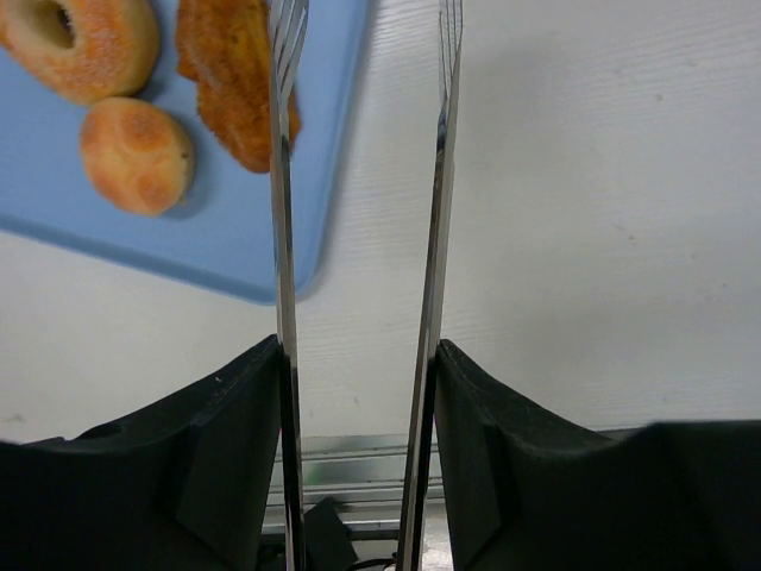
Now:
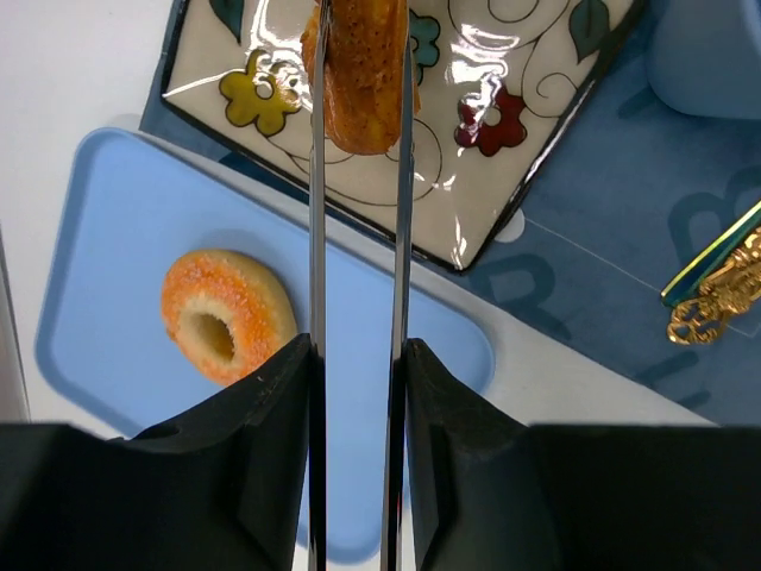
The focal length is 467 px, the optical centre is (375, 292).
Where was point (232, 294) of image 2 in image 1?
out of view
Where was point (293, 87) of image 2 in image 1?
out of view
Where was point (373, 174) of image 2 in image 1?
out of view
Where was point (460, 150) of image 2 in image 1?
out of view
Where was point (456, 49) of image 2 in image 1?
out of view
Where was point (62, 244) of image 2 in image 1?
out of view
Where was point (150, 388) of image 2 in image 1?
[27, 170]
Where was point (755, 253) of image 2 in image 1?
out of view
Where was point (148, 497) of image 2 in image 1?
on the gripper
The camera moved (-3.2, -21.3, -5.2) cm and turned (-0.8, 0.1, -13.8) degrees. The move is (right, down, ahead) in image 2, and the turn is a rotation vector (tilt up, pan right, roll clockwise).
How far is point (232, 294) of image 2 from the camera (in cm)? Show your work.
Same point in image 1: out of view, so can't triangulate
Estimated depth ≈ 27.8 cm
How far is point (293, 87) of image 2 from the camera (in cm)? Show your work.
Same point in image 1: out of view, so can't triangulate
Estimated depth ≈ 25.9 cm
